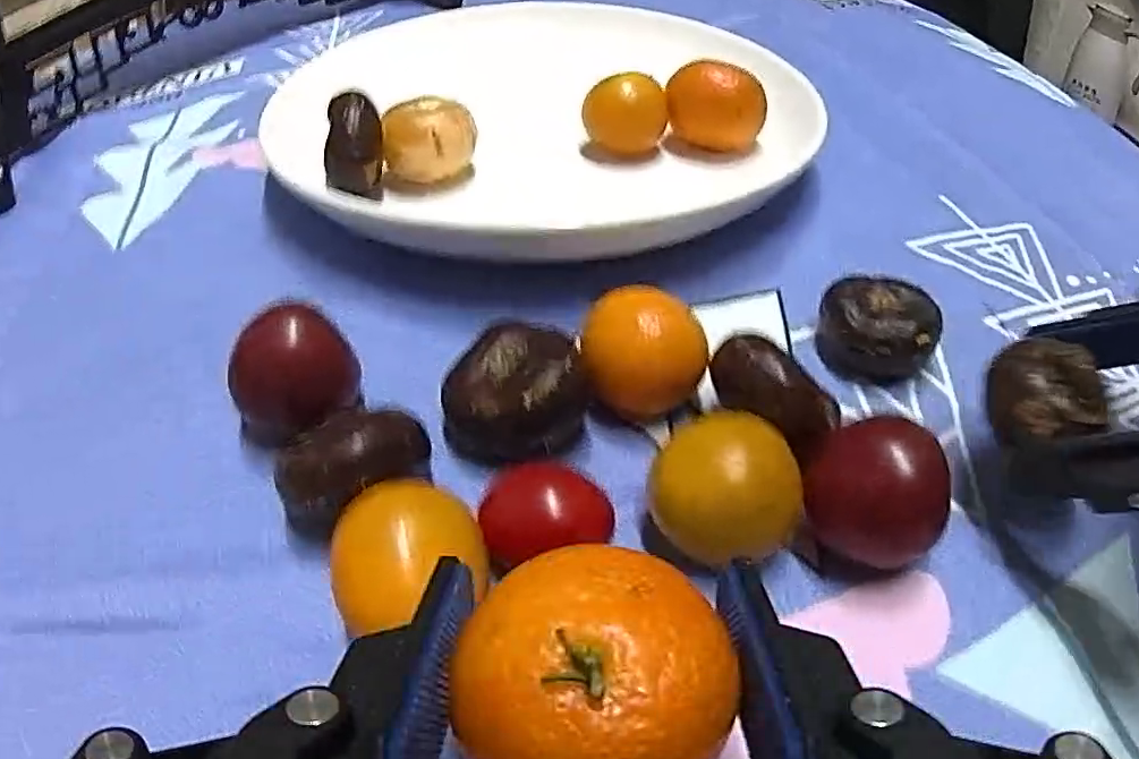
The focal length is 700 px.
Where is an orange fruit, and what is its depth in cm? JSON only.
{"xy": [642, 350], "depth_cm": 18.3}
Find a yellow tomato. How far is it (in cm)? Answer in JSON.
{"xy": [724, 485], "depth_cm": 15.1}
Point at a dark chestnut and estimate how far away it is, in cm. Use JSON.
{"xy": [356, 142], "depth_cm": 23.8}
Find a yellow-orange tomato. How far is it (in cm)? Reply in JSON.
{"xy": [405, 553], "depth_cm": 13.7}
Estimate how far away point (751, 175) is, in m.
0.283
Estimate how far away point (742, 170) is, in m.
0.287
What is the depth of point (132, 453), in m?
0.187
